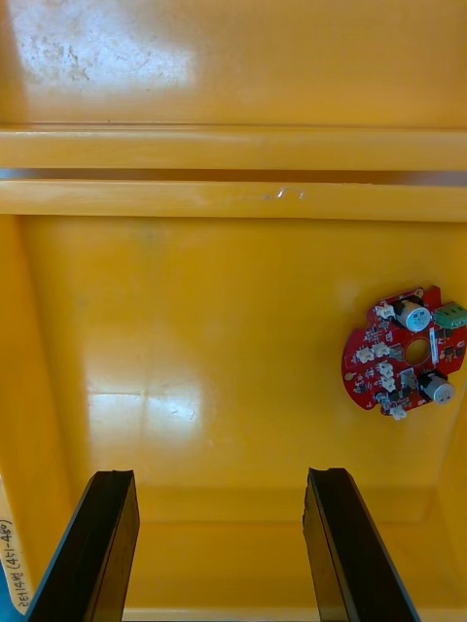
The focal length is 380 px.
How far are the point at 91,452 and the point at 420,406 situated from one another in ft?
0.831

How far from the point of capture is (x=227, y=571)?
0.966 feet

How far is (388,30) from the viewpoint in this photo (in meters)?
0.194

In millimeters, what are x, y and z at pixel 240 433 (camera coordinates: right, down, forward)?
(13, 101, 290)

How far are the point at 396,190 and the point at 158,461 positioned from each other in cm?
25.5

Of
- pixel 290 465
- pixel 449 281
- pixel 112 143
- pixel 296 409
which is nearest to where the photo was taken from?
pixel 112 143

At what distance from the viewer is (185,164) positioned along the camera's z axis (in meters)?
0.158

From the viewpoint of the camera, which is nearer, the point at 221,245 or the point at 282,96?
the point at 282,96

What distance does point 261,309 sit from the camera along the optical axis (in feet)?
0.824

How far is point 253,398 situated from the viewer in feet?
0.912

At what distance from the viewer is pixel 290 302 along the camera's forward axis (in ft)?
0.819

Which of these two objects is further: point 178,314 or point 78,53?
point 178,314

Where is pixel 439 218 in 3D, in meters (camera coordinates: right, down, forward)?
(0.094, -0.036, 0.166)

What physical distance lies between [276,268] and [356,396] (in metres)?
0.104

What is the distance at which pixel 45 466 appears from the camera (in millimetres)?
271

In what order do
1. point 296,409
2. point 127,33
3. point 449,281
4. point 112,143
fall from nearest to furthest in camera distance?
point 112,143 → point 127,33 → point 449,281 → point 296,409

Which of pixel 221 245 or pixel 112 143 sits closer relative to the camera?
pixel 112 143

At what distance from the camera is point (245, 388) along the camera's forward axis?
0.900 ft

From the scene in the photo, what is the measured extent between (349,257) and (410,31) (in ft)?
0.396

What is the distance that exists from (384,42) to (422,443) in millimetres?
274

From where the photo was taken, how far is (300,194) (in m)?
0.162

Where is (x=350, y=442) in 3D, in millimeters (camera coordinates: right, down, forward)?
(98, 109, 294)

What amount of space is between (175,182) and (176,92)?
0.076m
